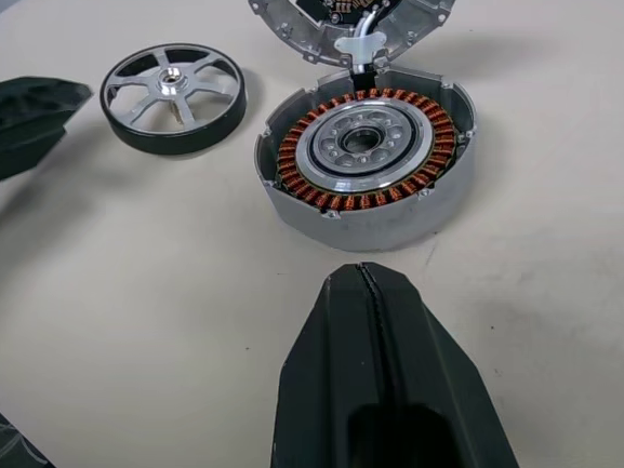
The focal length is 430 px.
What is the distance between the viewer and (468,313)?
15.4cm

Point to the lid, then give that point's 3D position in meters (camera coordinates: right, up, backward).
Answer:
(354, 3), at (0.019, 0.102, -0.189)

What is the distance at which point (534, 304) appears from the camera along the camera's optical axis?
0.491 feet

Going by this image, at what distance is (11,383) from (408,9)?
9.30 inches

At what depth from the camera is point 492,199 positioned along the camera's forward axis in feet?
0.592

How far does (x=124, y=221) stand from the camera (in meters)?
0.228

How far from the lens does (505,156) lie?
19.2cm

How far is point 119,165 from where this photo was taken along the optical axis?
0.260 meters

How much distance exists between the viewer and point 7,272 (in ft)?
0.744

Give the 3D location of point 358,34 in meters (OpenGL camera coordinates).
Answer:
(0.021, 0.092, -0.195)

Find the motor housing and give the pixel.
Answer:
(366, 160)

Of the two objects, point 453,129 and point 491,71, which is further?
point 491,71

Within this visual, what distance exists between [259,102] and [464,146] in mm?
135

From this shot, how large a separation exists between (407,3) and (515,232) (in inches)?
4.19

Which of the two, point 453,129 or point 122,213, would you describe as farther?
point 122,213

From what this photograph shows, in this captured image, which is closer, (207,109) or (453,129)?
(453,129)

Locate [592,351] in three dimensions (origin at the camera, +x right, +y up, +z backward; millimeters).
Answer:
(89, -38, -136)

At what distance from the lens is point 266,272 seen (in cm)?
18.7
